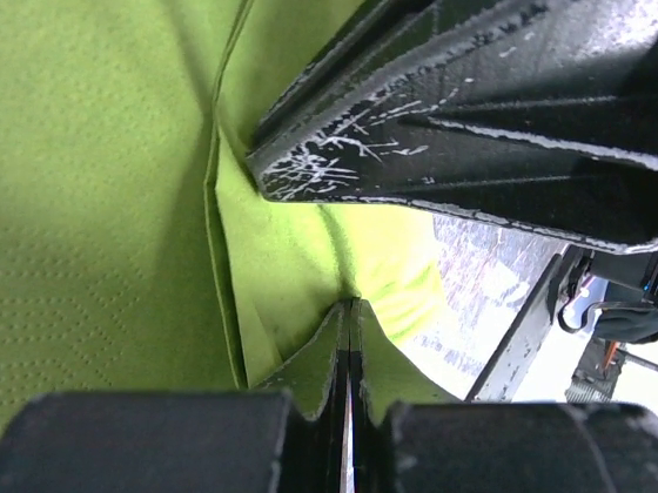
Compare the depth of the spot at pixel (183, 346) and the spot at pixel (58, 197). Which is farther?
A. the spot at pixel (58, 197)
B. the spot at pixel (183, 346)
B
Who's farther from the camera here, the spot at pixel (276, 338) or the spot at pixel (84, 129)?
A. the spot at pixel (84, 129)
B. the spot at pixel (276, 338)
B
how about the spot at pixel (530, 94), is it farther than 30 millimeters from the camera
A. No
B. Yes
B
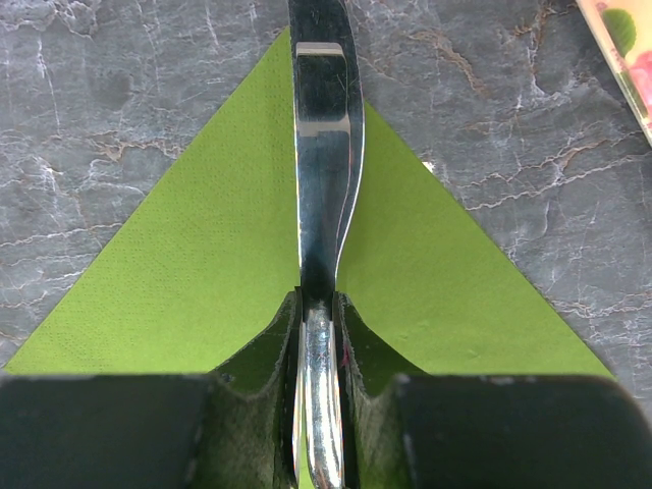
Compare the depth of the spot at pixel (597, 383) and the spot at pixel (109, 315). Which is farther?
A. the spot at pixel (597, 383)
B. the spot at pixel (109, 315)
B
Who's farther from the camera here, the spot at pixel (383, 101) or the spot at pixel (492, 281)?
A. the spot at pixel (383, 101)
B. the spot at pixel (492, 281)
B
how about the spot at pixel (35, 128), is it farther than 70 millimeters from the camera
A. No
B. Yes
B
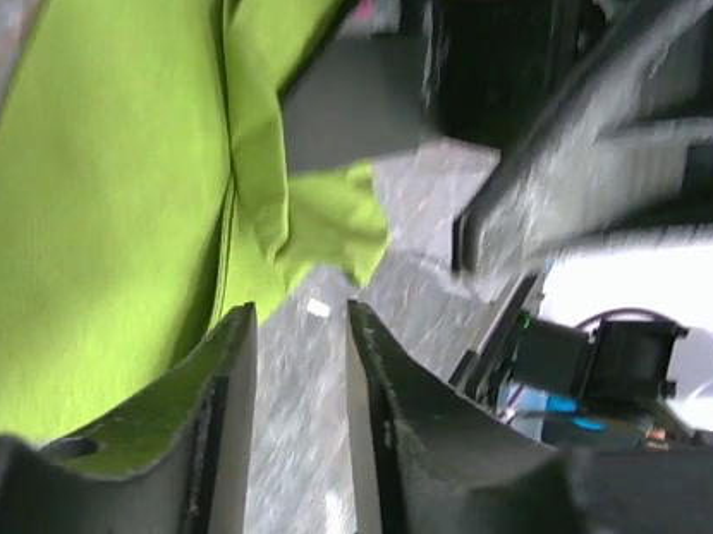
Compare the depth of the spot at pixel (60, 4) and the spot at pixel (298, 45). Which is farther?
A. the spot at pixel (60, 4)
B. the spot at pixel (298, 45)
B
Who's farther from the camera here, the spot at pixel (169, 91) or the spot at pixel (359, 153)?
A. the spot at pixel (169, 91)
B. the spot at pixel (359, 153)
B
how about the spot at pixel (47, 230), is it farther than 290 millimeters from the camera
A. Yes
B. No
B
